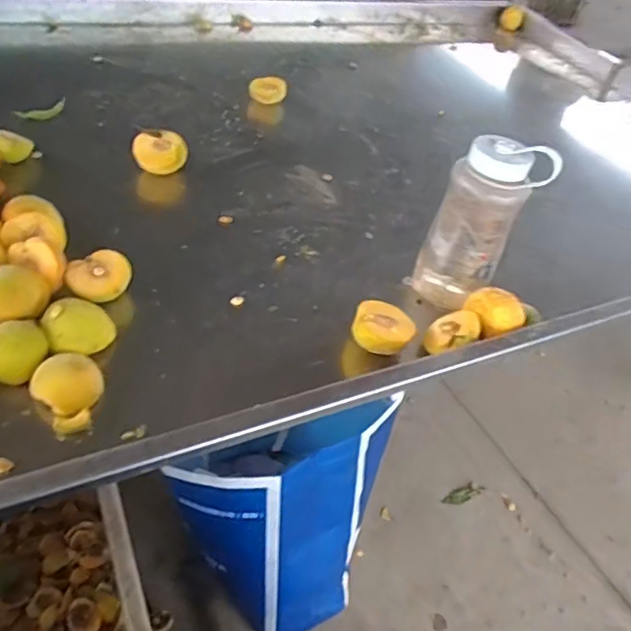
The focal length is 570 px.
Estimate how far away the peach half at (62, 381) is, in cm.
53.1
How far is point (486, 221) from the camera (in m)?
0.619
